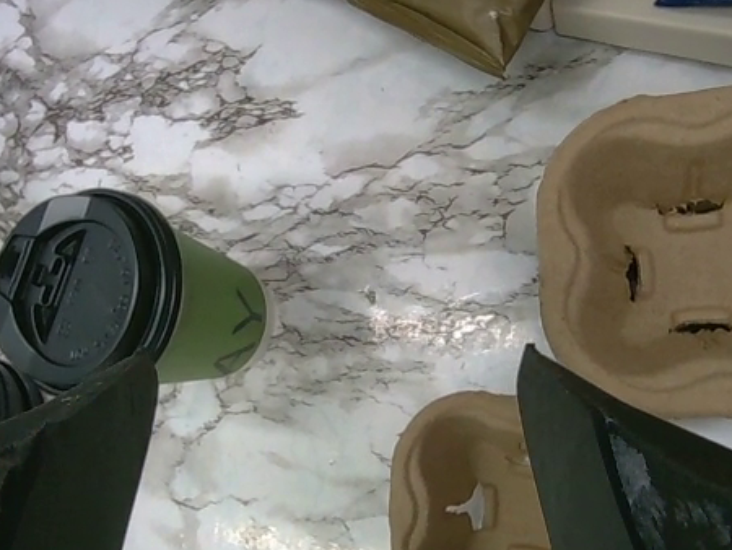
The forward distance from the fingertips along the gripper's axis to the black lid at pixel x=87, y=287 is 85 millimetres.
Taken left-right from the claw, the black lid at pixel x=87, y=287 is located 103 millimetres to the left.
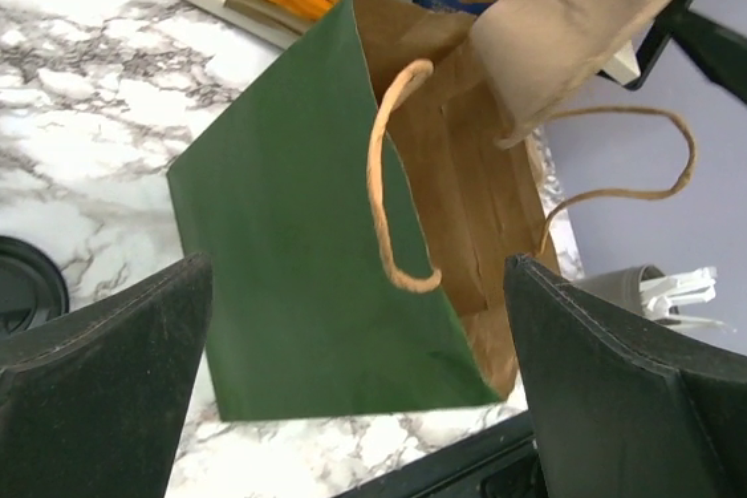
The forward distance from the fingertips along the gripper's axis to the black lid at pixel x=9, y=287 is 87 millimetres.
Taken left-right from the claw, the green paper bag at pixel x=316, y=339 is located 31 millimetres to the left.
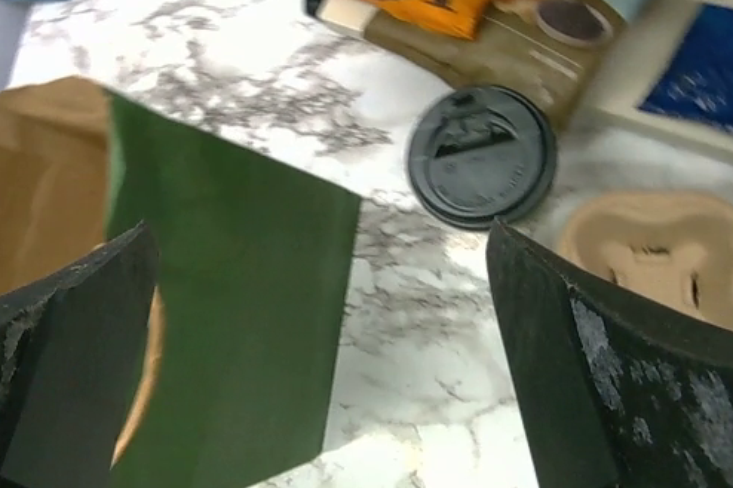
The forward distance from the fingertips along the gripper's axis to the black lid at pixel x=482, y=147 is 146 millimetres.
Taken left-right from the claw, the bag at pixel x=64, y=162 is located 156 millimetres to the left.
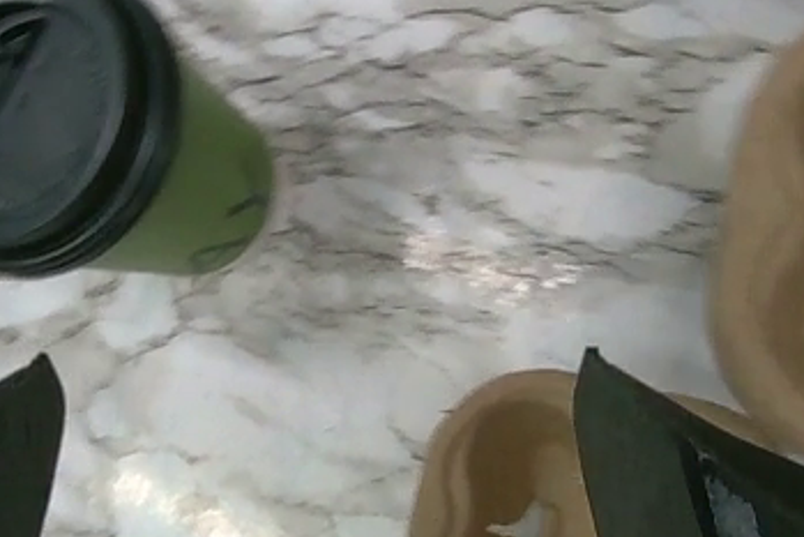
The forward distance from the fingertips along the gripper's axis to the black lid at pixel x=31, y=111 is 106 millimetres.
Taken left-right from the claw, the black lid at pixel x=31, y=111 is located 79 millimetres to the left.
